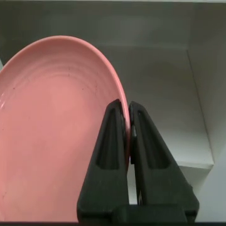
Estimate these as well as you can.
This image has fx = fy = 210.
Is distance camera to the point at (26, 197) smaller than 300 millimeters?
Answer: Yes.
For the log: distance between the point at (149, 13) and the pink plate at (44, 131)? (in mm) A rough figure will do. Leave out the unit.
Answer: 587
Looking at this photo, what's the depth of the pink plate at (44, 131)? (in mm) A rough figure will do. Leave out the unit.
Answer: 162
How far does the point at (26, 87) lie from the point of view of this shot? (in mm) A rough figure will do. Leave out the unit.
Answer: 174
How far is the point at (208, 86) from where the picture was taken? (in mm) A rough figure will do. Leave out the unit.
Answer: 445
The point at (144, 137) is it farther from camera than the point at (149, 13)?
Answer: No.
